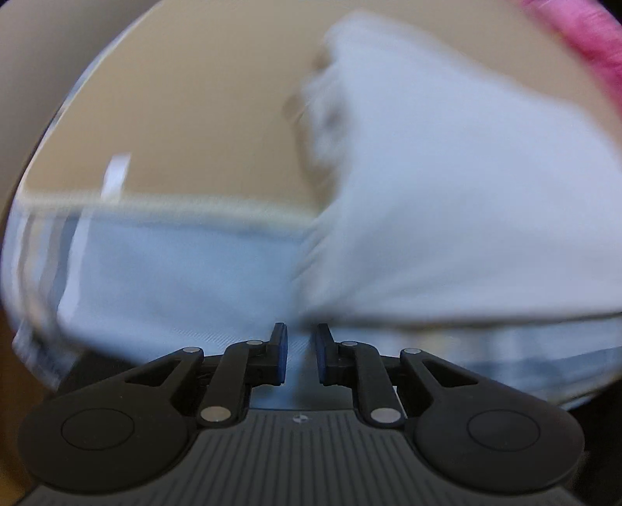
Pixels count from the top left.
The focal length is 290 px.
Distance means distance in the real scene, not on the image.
Q: What's the spatial distance between point (200, 52) and point (311, 148)?
A: The distance from point (200, 52) to point (311, 148) is 207 mm.
Q: What's the spatial distance between point (183, 123) and point (422, 304)?
A: The distance from point (183, 123) to point (422, 304) is 237 mm.
Q: What's the spatial distance between point (133, 229) and point (231, 217)?
A: The distance from point (133, 229) to point (231, 217) is 76 mm.
Q: Camera distance of point (255, 259)?
A: The range from the camera to point (255, 259) is 184 mm.
Q: Range to point (183, 123)?
A: The distance between the lens and point (183, 123) is 219 mm.
Q: How much distance separates the camera from point (311, 148)?
A: From the viewpoint of this photo, point (311, 148) is 212 mm away.
Q: Find the depth of point (133, 229).
A: Point (133, 229) appears at a camera distance of 184 mm.
